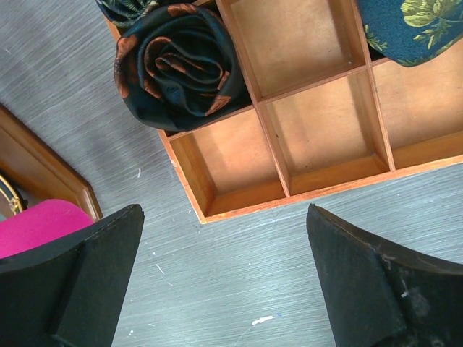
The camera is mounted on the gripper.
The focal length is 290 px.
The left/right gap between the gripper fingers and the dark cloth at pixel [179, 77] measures 3.6 centimeters left.
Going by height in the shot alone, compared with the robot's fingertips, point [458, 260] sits lower.
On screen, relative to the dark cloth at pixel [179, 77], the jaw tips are lower.
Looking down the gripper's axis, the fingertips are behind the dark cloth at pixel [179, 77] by 12.1 centimeters.
